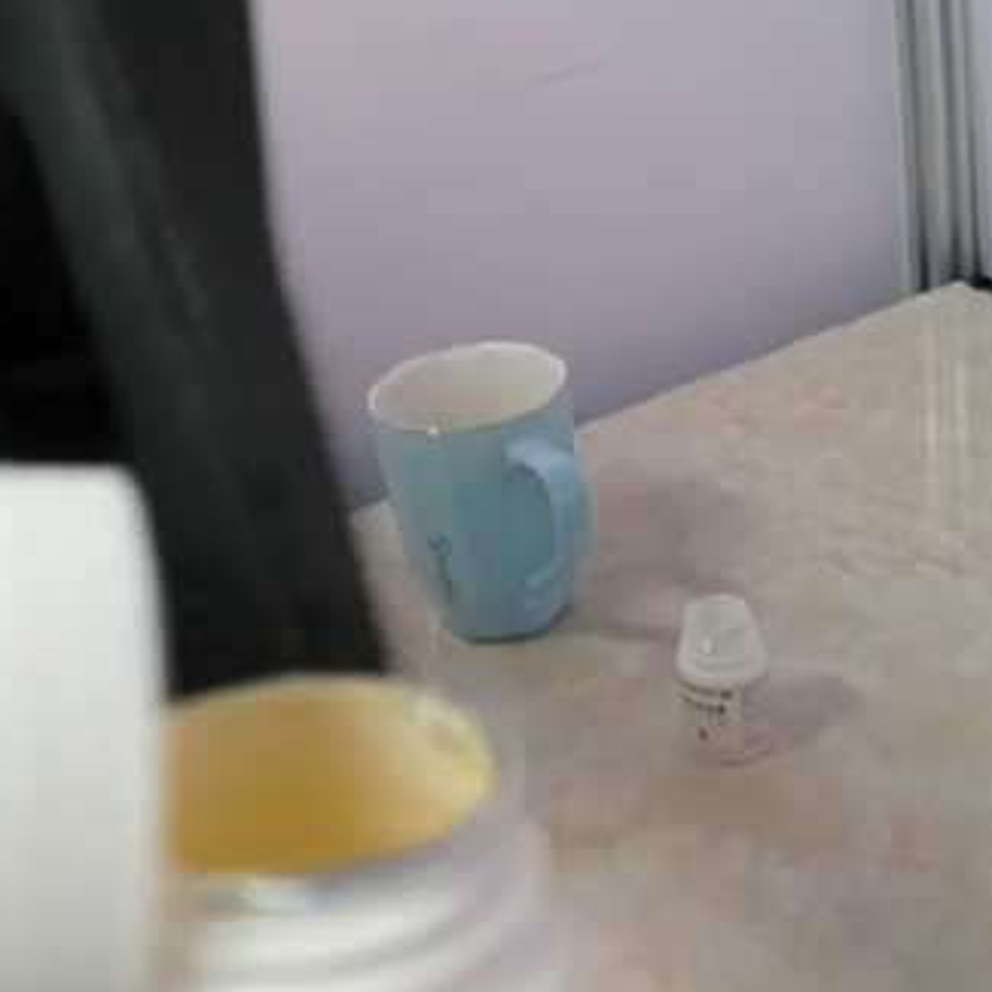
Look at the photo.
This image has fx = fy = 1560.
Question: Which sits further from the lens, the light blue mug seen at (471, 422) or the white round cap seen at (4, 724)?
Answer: light blue mug

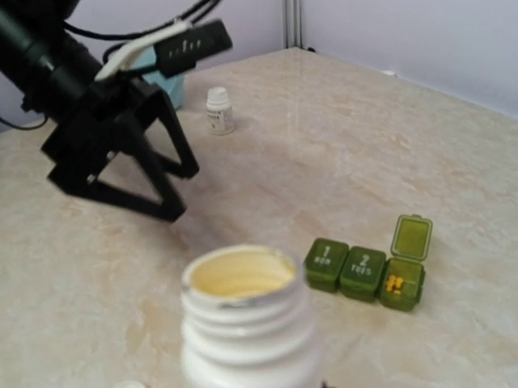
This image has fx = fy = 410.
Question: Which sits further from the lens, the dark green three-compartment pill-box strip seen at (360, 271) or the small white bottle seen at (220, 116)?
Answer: small white bottle

